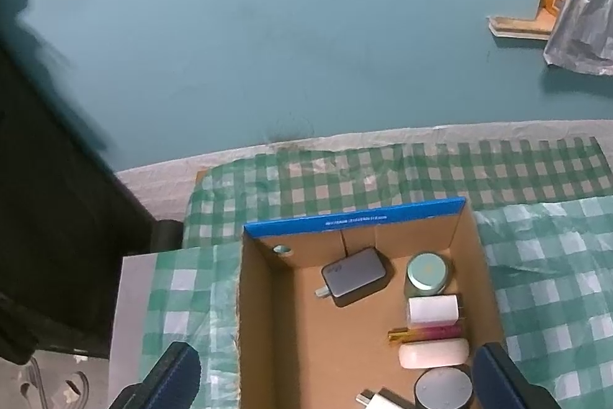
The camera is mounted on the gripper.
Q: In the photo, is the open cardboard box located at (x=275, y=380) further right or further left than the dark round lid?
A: left
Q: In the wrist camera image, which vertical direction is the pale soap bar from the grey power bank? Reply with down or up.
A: down
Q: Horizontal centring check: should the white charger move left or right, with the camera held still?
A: left
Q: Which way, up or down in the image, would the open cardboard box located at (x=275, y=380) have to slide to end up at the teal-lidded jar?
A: up
